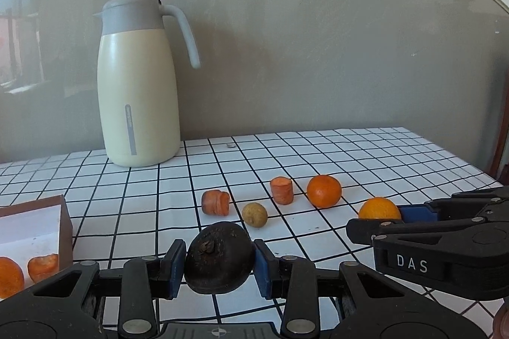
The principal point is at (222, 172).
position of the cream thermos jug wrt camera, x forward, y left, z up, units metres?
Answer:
0.387, 0.121, 0.129
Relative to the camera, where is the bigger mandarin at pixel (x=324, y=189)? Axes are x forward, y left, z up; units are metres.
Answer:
0.312, -0.122, -0.012
